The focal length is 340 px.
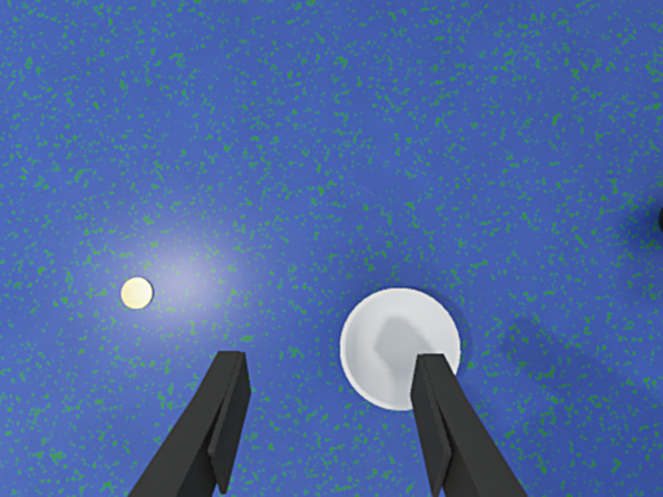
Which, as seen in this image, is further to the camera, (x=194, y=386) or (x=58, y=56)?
(x=58, y=56)

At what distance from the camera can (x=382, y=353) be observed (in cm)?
24.2

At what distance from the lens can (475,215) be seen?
253mm

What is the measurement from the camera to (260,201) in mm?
255

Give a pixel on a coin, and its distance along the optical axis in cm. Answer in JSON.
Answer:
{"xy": [137, 293], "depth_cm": 24.9}

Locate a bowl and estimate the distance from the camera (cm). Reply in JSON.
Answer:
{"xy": [394, 343], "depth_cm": 24.2}

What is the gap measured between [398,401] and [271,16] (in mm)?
297

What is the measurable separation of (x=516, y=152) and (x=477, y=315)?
125 millimetres

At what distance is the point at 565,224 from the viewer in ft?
0.826

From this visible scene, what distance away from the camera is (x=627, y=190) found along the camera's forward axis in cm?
25.3

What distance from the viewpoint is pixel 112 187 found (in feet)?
0.843

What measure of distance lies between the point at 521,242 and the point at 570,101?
0.115m

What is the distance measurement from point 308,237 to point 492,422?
0.605 ft

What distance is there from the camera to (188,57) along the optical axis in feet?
0.868

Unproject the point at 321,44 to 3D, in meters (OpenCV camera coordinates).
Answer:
(-0.007, -0.157, 0.264)

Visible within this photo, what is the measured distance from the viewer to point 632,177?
0.834 feet

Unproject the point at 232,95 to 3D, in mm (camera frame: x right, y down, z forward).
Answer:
(-75, -117, 262)

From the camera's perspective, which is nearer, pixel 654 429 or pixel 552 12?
pixel 654 429
